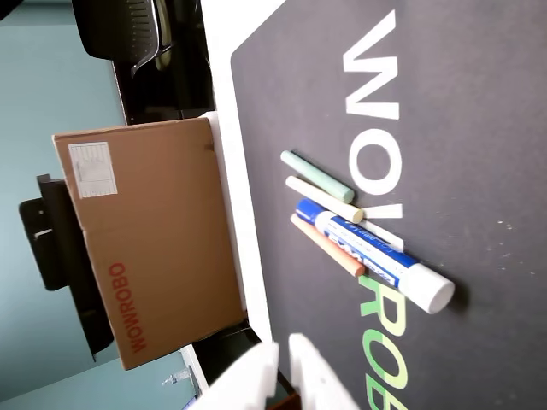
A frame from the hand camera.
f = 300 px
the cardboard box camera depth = 0.473 metres
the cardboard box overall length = 0.390 metres
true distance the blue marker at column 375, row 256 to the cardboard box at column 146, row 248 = 0.403 metres
